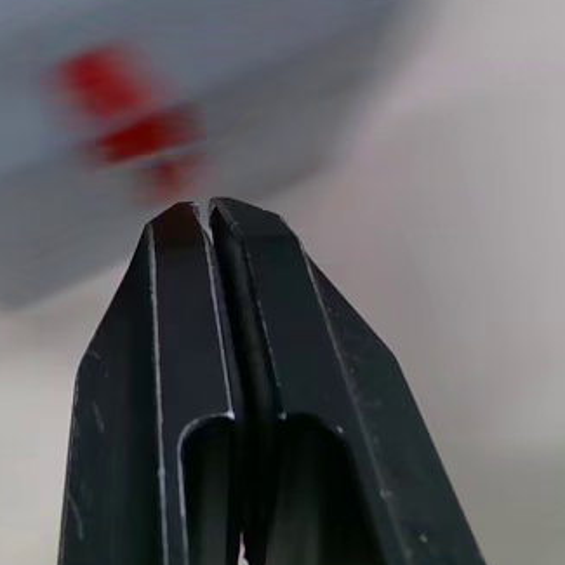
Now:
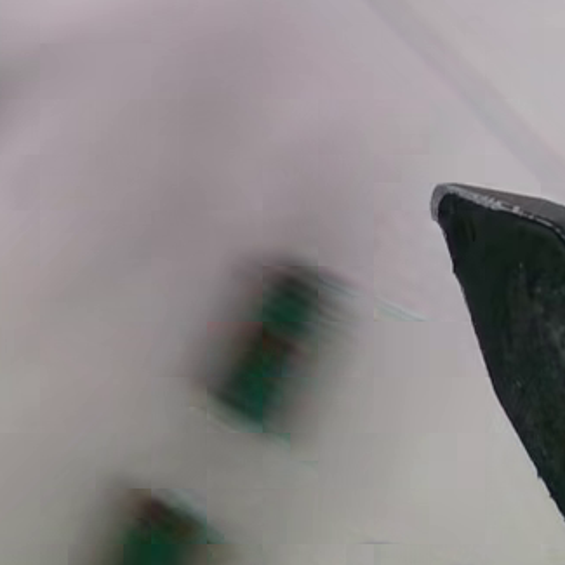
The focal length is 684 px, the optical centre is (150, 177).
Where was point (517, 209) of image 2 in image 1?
on the gripper
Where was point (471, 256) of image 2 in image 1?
on the gripper
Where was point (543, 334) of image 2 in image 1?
on the gripper
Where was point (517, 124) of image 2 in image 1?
out of view
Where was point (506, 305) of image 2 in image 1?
on the gripper
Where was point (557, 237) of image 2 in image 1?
on the gripper
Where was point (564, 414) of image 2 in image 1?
on the gripper
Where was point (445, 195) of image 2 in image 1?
on the gripper
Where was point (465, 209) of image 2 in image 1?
on the gripper
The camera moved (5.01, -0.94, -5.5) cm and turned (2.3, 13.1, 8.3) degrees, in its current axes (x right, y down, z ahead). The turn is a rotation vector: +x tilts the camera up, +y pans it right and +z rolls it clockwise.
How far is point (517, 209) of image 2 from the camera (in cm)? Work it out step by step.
In image 1: it moves with the camera, so can't triangulate
Depth by eye ~ 8.1 cm
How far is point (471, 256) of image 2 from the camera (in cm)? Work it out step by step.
In image 1: it moves with the camera, so can't triangulate
Depth by eye ~ 9.2 cm
